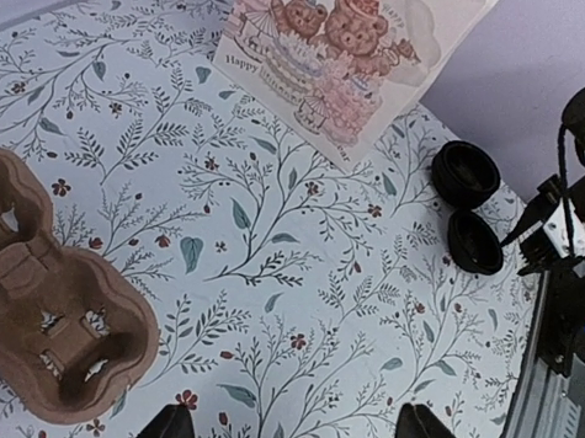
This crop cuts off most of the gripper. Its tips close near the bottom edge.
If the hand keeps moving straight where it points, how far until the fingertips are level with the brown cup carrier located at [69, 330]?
around 13.7 centimeters

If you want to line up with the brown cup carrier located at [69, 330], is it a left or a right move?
left

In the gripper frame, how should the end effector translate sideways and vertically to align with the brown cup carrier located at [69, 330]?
left: 16.0 centimeters / down: 10.0 centimeters

